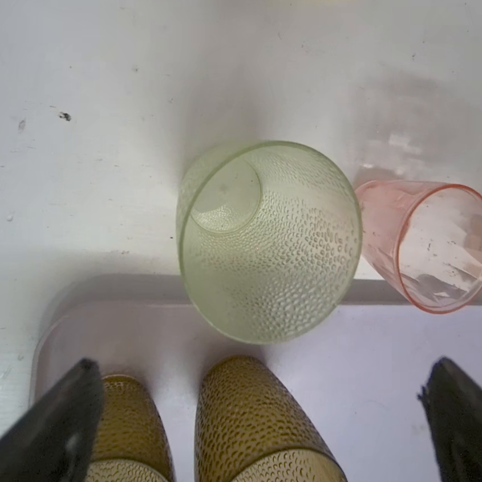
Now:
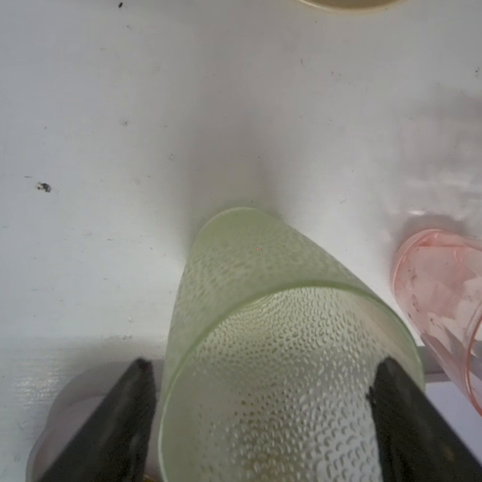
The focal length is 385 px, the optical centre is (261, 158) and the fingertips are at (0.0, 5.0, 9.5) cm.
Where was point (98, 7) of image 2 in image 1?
out of view
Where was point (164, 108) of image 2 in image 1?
[168, 61]
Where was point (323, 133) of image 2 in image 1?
[294, 93]
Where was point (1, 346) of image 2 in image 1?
[16, 252]
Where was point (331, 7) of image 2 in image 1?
out of view
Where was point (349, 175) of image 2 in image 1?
[314, 130]
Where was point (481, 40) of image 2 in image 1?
[417, 31]
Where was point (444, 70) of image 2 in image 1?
[388, 52]
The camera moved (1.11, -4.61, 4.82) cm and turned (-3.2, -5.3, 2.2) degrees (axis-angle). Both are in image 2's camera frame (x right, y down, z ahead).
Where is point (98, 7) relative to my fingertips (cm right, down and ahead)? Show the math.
Same point in image 1: out of view, so can't triangulate
Depth by eye ≈ 18.5 cm
Right of the camera ≈ -7.8 cm
Down from the camera ≈ -6.8 cm
From the fingertips = (right, down, depth) - fingertips = (-7.8, -6.8, 18.5) - (0.0, 5.0, 9.5) = (-7.8, -11.8, 9.0) cm
If I closed now, would that point be between the fingertips? no
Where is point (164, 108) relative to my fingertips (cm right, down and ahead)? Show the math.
Same point in image 1: (168, 61)
Lens distortion: small
Corrected for the turn = (168, 61) rotated by (3.2, 5.3, -2.2) degrees = (200, 43)
Parallax in y = 43 - 108 = -65 px
Pixels from centre = 43 - 158 = -115 px
Depth = (focal length * move down - pixels from centre * move ahead) / parallax = (385 * (-4.61) - (-115) * 4.82) / (-65) = (-1774.85 - (-554.3)) / (-65) = -1220.55 / (-65) = 18.8 cm
Right of the camera = (x - centre x) * depth / focal length = (164 - 261) * 18.8 / 385 = -4.7 cm
Down from the camera = (y - centre y) * depth / focal length = (108 - 158) * 18.8 / 385 = -2.4 cm
From the fingertips = (right, down, depth) - fingertips = (-4.7, -2.4, 18.8) - (0.0, 5.0, 9.5) = (-4.7, -7.4, 9.3) cm
If I closed now, would that point be between the fingertips? no
